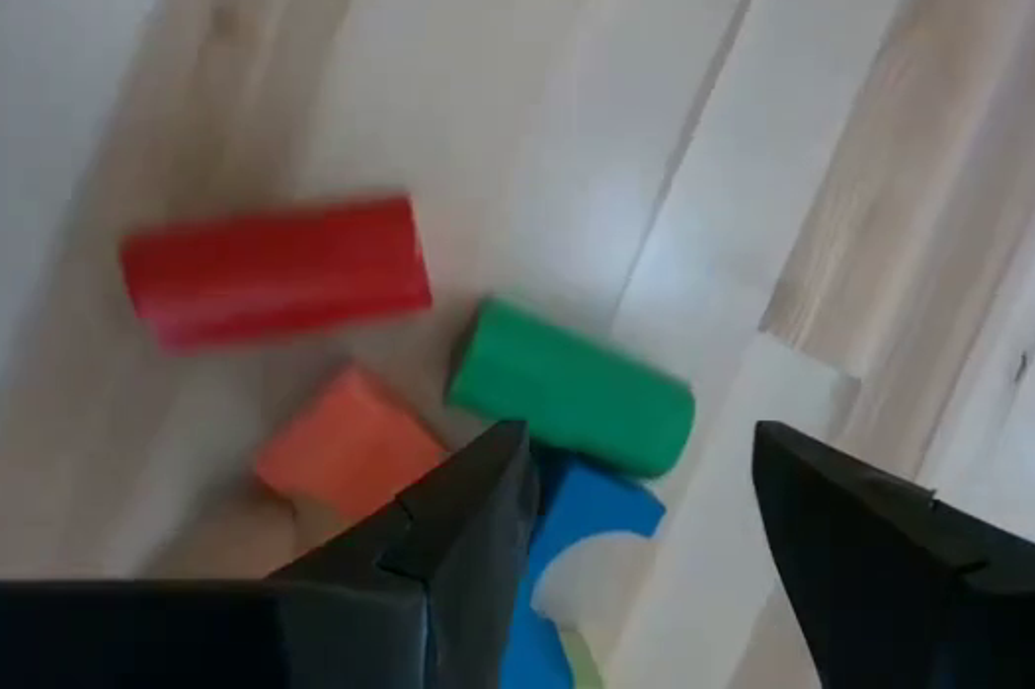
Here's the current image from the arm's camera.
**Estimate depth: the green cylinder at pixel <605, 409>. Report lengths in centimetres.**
16.0

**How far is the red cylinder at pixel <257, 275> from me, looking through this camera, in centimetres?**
13.8

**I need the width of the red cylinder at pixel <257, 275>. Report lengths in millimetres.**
27

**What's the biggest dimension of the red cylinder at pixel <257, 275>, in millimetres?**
59

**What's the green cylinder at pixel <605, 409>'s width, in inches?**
1.1

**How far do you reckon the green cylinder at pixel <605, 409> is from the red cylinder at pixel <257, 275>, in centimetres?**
8.5

